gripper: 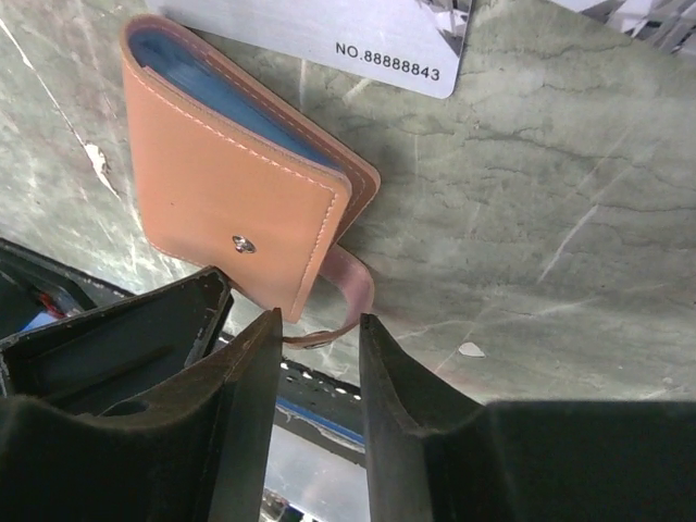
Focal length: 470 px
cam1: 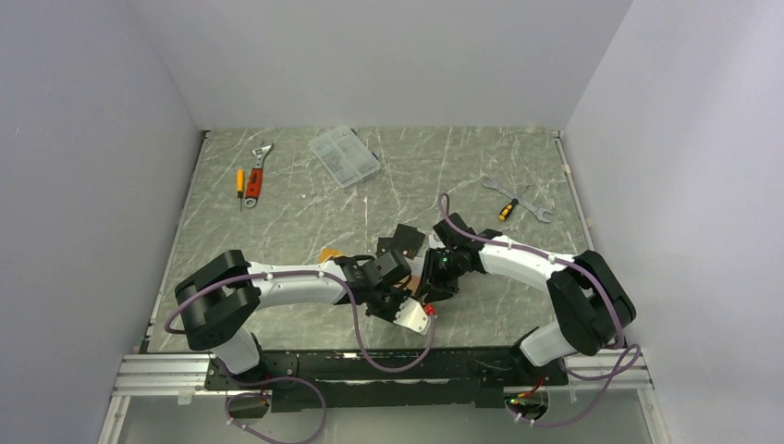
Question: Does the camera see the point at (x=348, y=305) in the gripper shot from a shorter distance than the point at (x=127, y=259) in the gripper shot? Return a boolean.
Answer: true

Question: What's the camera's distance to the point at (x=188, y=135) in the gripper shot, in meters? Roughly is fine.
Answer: 0.12 m.

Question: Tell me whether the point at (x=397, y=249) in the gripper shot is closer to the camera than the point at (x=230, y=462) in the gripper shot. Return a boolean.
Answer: false

